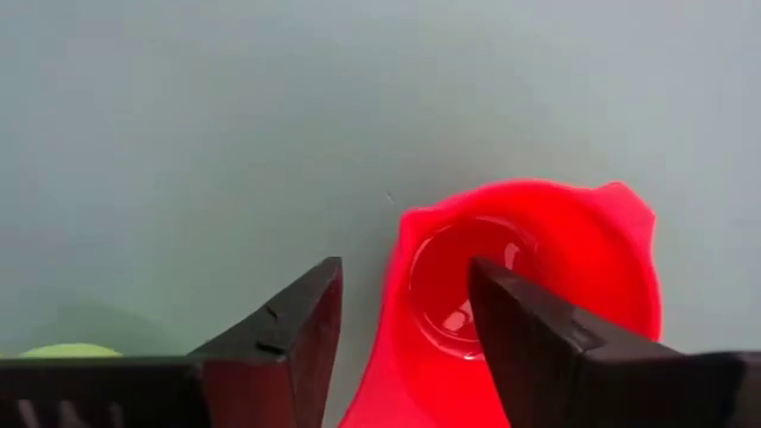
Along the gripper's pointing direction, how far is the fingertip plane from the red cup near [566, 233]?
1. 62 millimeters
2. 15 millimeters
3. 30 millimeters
3
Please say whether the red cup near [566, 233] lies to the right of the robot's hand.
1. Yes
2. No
1
